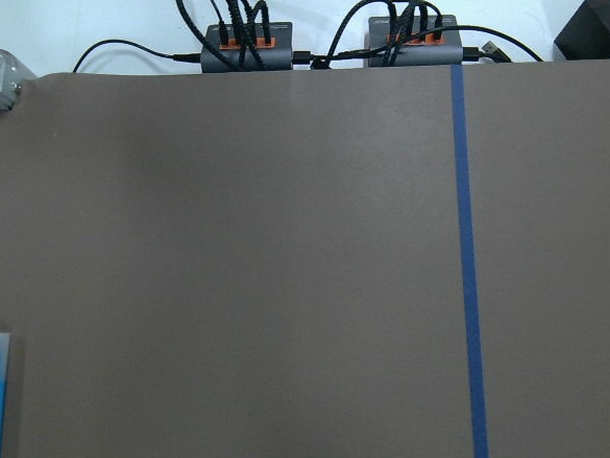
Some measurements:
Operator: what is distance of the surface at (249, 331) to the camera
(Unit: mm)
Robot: It's roughly 367 mm from the lens.
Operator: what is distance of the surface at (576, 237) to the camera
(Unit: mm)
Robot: It's roughly 370 mm from the lens.
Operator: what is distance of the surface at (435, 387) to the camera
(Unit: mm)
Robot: It's roughly 352 mm from the lens.
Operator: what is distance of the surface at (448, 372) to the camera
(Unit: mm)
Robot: It's roughly 353 mm from the lens.
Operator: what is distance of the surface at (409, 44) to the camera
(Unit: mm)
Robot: It's roughly 487 mm from the lens.
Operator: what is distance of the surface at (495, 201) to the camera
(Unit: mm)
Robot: It's roughly 379 mm from the lens.
